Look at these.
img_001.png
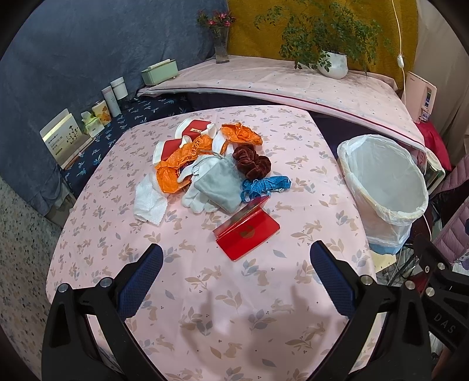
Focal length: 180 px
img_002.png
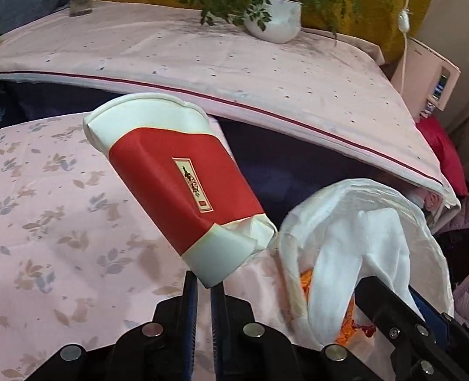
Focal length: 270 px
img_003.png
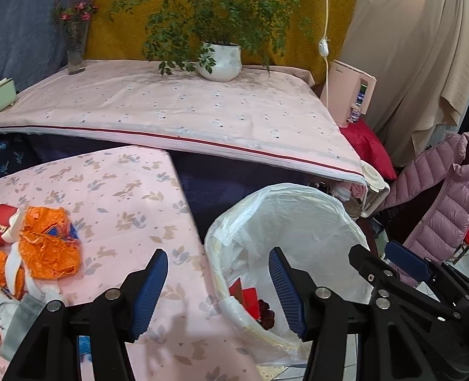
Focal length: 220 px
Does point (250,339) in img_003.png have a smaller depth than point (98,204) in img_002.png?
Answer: Yes
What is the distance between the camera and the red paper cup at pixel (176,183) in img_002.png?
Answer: 9.5 cm
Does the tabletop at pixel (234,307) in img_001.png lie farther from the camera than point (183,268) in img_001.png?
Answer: No
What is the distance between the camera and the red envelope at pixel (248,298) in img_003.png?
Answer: 41.6 cm
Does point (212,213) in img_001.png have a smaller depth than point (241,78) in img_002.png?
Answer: Yes
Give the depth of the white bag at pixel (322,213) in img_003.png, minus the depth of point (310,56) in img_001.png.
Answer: -26.2 cm
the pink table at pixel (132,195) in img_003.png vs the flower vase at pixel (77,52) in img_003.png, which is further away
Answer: The flower vase
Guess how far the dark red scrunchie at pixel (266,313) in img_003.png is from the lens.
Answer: 41.5 cm
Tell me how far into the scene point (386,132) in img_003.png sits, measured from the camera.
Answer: 92.9 cm
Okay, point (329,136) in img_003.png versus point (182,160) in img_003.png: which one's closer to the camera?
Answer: Point (329,136) in img_003.png
